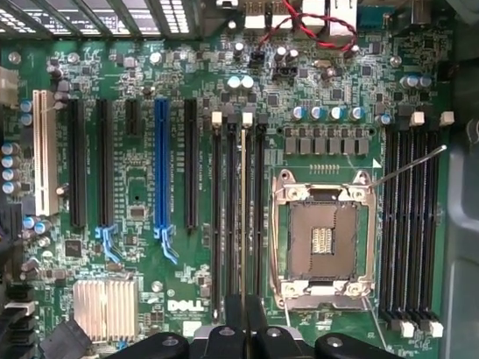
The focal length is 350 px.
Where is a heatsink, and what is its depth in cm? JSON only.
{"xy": [105, 307], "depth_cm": 25.4}
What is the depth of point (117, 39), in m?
0.25
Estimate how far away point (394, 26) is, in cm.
24.1
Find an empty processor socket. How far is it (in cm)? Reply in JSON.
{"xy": [322, 240], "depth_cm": 25.5}
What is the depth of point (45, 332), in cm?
25.9
